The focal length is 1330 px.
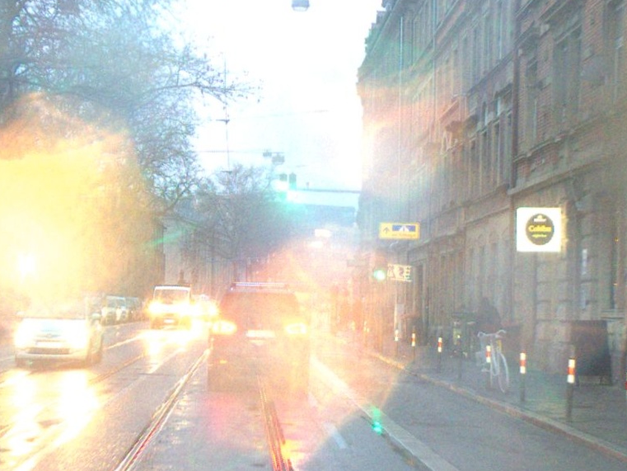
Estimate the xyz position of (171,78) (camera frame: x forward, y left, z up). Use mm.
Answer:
(44091, 4699, 4915)

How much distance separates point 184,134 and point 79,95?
2664 cm

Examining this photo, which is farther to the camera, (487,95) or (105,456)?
(487,95)

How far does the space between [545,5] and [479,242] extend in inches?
389

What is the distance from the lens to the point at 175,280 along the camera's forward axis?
22.9 meters

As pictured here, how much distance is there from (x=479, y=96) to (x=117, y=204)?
15950 millimetres

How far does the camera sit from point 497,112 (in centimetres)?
3864

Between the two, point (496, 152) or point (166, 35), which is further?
point (496, 152)

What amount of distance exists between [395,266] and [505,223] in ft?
48.1

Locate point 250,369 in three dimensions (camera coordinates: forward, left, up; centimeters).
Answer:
(2282, 108, -219)

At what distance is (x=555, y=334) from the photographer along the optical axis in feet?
102

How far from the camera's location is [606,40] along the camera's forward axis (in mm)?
26849

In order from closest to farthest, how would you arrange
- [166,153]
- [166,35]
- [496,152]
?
[166,35] < [496,152] < [166,153]

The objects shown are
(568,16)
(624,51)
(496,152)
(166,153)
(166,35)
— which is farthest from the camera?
(166,153)

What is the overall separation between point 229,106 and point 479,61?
8.46 metres

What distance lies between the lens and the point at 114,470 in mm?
11932

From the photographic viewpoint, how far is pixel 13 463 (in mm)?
11818

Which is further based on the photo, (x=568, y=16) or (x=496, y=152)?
(x=496, y=152)

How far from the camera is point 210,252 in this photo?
22.9 m

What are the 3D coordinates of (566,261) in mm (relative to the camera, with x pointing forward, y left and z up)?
(29691, -5614, -567)

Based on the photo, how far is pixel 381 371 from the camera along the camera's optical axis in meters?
45.1

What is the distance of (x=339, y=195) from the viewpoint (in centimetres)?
4544

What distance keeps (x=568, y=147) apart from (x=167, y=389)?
11806mm
